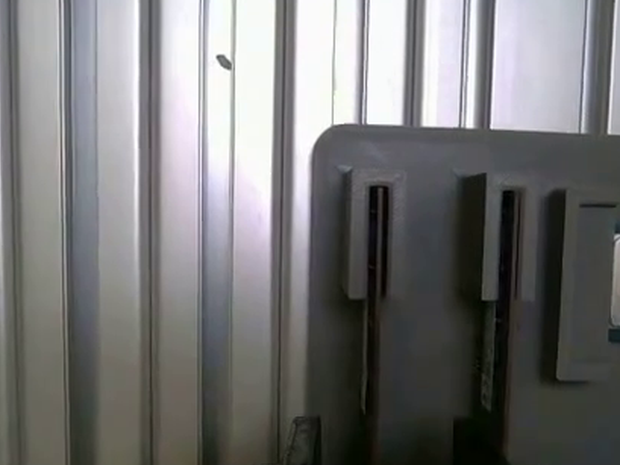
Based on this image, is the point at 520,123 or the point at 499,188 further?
the point at 520,123

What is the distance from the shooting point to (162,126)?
0.603 feet

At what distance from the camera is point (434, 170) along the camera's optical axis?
178mm

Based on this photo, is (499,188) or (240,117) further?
(240,117)

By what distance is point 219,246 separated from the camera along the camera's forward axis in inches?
7.26

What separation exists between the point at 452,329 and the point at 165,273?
89 mm

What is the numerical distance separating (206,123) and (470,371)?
0.110 m

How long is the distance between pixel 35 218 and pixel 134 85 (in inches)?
1.94

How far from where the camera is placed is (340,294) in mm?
178

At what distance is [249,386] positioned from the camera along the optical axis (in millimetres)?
185

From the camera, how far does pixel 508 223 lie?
6.27 inches

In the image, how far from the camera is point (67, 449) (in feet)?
0.602

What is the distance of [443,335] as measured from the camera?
7.03 inches

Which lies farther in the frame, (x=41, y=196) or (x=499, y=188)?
(x=41, y=196)

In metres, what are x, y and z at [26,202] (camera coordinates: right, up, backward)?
(-0.084, 0.009, -0.182)

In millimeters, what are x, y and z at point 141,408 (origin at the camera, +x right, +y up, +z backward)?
(-52, -54, -184)

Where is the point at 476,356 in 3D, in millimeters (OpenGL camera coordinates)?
(51, -38, -179)

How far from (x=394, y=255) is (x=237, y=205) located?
0.174 ft

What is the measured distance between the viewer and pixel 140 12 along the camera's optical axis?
0.183 metres

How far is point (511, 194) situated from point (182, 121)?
98mm
